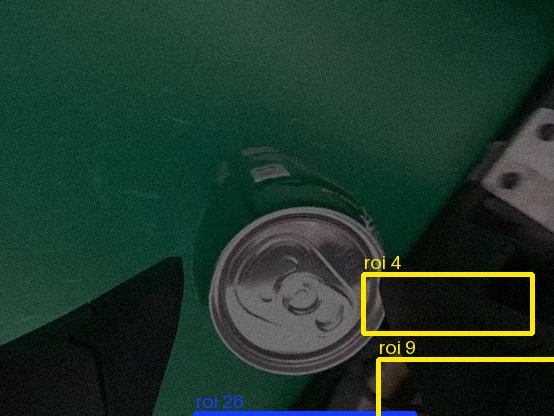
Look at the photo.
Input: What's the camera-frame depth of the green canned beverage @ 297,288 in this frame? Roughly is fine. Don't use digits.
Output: eleven centimetres
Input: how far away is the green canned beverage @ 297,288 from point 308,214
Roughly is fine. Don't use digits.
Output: two centimetres
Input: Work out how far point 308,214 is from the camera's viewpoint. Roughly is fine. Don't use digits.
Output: eleven centimetres
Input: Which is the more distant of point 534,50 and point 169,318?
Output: point 534,50
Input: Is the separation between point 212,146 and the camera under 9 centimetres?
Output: no
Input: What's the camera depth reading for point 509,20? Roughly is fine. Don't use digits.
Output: nineteen centimetres
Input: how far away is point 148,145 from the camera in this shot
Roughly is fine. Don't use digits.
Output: twenty centimetres
